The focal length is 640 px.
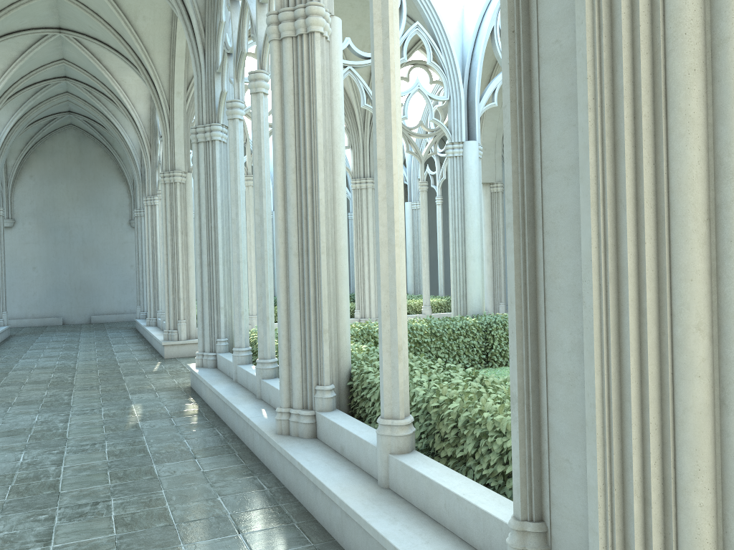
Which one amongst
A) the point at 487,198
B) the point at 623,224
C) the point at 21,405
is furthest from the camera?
the point at 487,198

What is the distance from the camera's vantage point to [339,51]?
573 centimetres

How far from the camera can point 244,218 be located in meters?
8.43

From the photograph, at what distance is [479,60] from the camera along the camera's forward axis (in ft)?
38.3

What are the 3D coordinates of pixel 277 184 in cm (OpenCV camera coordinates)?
(-78, -80, 558)

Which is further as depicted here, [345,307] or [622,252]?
[345,307]

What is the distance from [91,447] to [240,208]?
3.40 meters

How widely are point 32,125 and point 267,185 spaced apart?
1801 centimetres

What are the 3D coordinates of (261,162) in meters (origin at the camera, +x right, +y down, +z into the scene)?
(-1.18, -1.27, 7.16)

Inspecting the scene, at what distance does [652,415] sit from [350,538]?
2.49m

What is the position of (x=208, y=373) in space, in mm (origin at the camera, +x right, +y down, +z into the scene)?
(-2288, 1420, 9159)

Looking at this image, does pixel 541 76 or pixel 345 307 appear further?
pixel 345 307

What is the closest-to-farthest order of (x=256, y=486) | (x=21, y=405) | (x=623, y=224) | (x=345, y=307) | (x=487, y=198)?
1. (x=623, y=224)
2. (x=256, y=486)
3. (x=345, y=307)
4. (x=21, y=405)
5. (x=487, y=198)

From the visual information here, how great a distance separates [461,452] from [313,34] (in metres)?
3.63

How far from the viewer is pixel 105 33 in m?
14.2

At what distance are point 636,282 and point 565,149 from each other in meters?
0.55

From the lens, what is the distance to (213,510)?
478 centimetres

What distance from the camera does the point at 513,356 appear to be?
2447 mm

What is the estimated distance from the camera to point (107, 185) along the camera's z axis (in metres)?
25.3

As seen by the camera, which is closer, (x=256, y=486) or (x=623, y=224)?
(x=623, y=224)

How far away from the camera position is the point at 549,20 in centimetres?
232

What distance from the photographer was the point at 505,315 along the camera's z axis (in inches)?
453

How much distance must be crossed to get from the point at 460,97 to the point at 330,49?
631 centimetres
